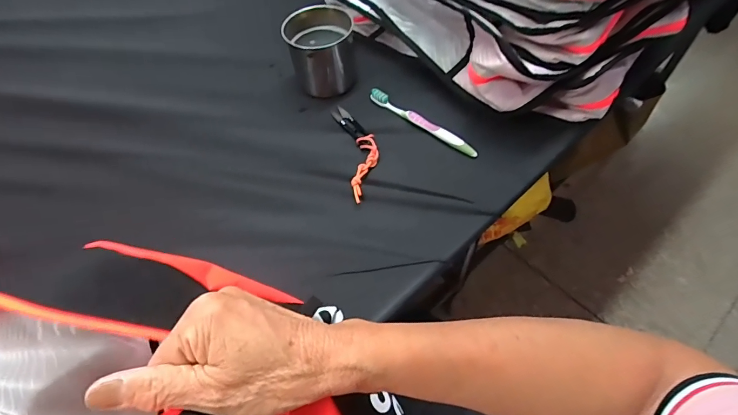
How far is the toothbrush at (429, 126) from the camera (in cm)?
56.4
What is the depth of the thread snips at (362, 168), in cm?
53.8
